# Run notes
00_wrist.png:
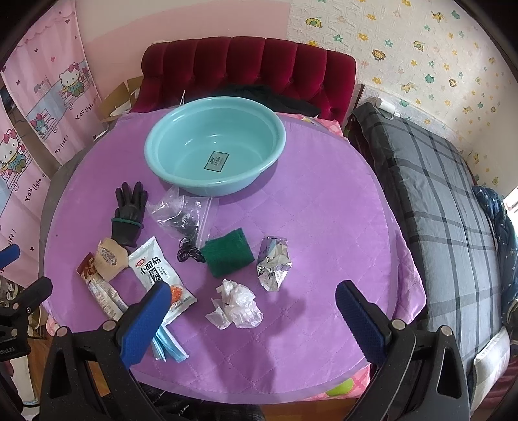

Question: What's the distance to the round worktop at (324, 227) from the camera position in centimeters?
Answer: 36.0

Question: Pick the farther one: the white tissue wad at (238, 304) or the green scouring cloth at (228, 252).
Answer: green scouring cloth

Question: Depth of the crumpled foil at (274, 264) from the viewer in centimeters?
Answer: 27.8

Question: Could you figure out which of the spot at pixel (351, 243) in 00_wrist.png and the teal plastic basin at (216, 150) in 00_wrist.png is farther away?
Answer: teal plastic basin at (216, 150) in 00_wrist.png

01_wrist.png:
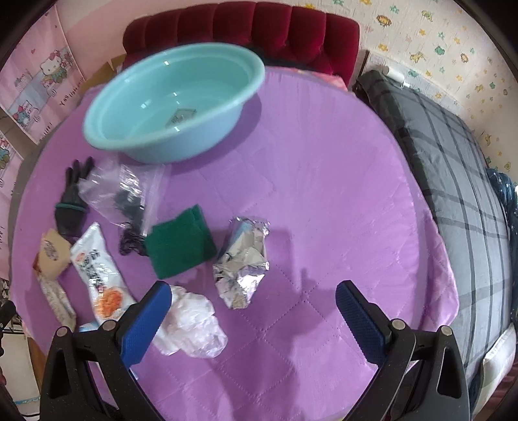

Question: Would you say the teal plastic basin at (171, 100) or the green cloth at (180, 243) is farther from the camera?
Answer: teal plastic basin

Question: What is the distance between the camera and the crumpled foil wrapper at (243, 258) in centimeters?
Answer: 16.5

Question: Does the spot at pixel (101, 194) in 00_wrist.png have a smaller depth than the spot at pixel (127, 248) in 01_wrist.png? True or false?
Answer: False

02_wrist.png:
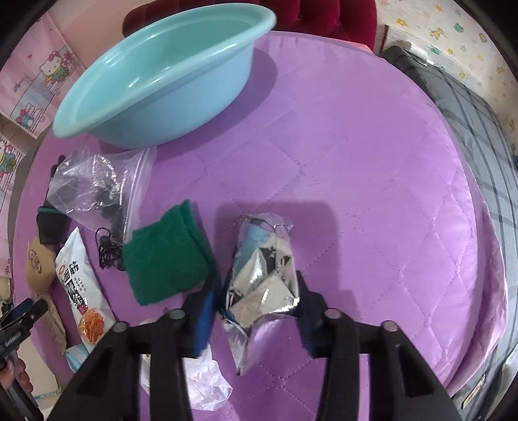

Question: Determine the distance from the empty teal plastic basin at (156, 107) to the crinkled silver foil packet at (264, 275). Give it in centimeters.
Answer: 13.8

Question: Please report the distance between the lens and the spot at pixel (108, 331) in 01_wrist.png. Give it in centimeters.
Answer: 5.8

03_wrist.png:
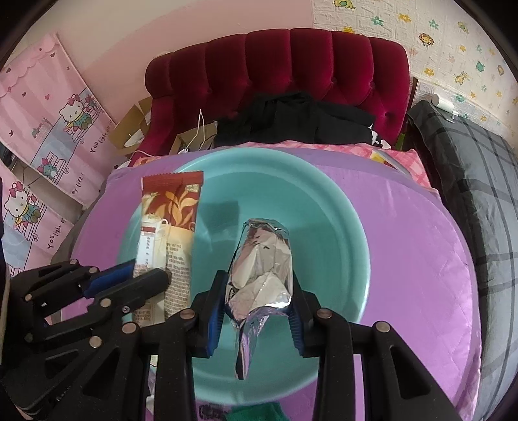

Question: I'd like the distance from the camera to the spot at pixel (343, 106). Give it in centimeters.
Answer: 65.1

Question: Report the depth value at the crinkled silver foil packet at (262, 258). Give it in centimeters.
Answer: 10.1

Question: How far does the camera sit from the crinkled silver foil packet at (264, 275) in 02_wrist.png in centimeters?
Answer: 9.6

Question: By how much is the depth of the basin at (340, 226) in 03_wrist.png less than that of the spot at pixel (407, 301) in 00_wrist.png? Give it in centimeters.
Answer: 9.2

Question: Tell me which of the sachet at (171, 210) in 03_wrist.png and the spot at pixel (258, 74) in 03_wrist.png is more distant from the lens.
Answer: spot at pixel (258, 74) in 03_wrist.png

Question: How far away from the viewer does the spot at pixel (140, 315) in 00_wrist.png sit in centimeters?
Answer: 7.5

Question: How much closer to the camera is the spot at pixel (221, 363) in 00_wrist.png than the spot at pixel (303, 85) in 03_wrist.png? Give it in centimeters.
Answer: 40.9

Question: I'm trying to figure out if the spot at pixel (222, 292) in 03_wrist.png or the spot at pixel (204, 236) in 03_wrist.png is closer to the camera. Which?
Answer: spot at pixel (222, 292) in 03_wrist.png

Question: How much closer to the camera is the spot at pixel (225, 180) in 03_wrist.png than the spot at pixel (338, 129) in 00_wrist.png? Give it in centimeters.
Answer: 28.4

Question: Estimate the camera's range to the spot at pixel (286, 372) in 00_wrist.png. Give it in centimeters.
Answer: 25.1

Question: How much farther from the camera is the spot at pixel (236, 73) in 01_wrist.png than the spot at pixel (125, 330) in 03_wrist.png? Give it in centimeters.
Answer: 19.2

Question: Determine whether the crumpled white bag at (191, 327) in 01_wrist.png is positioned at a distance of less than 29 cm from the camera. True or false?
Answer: True

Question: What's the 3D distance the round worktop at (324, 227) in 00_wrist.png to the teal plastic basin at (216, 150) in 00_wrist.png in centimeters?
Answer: 29.4

